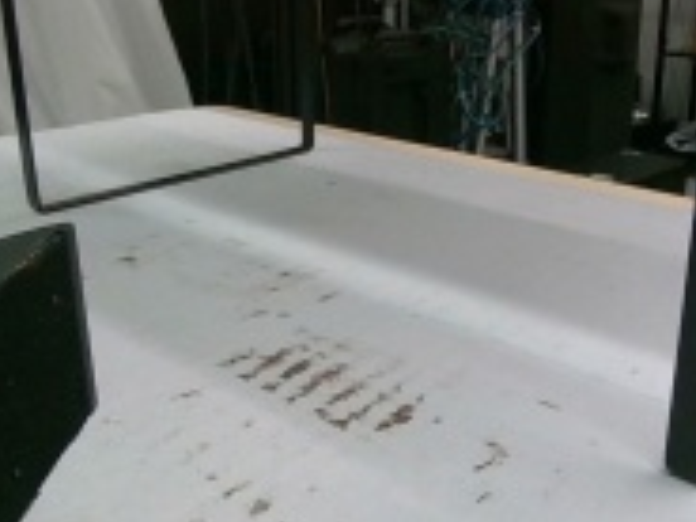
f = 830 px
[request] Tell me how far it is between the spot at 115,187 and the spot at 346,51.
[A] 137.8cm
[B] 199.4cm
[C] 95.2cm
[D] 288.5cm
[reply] [A]
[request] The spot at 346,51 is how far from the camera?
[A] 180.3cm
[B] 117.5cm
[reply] [A]
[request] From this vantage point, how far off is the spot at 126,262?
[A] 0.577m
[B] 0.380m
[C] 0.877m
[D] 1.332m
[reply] [B]
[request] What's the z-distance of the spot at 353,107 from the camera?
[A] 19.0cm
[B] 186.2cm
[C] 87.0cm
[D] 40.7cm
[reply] [B]
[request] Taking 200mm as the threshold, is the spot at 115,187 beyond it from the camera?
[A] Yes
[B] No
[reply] [A]
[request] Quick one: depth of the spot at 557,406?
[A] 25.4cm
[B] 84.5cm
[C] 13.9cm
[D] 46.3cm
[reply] [A]
